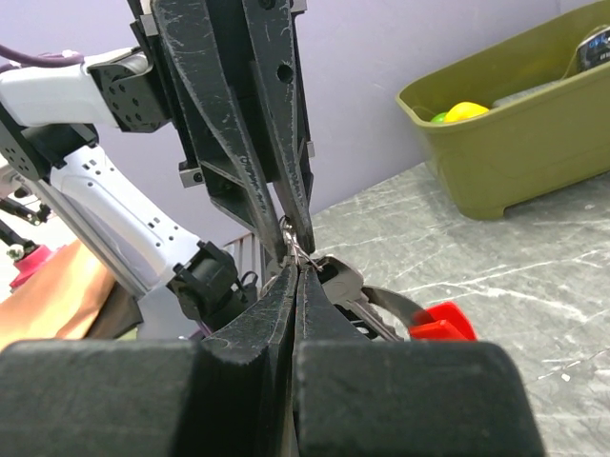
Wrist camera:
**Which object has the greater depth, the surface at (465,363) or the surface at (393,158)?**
surface at (393,158)

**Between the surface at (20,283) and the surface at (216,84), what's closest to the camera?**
surface at (216,84)

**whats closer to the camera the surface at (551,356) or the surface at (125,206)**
surface at (551,356)

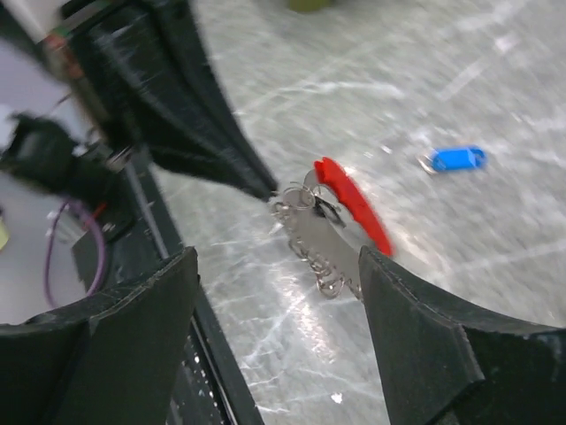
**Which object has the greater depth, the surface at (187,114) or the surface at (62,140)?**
surface at (62,140)

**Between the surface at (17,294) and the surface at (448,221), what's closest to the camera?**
surface at (448,221)

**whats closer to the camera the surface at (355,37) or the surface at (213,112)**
surface at (213,112)

